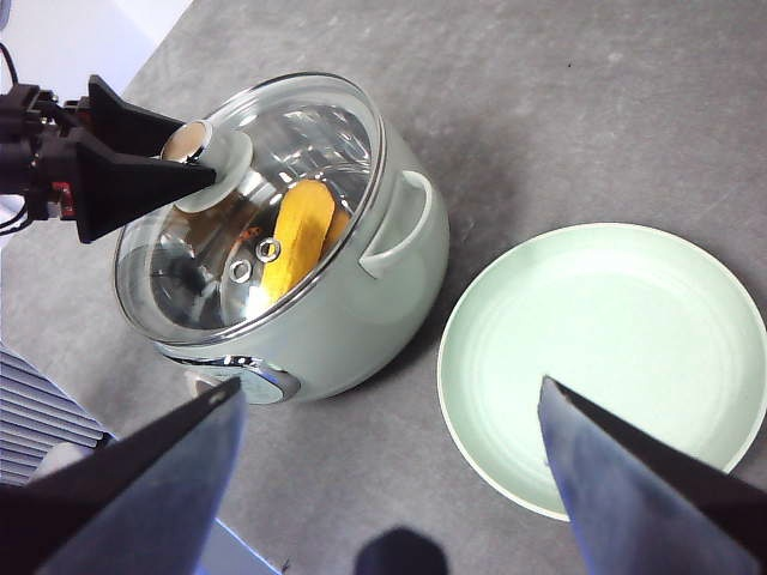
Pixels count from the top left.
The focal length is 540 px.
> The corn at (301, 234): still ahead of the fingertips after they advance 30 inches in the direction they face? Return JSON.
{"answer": false}
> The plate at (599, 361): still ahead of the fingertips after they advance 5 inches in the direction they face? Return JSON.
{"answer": true}
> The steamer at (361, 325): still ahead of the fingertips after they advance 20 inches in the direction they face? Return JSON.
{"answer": false}
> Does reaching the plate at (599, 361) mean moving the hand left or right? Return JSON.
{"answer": "right"}
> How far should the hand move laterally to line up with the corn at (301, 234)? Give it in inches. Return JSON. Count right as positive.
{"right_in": -2.9}
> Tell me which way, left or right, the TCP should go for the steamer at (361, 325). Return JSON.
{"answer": "left"}
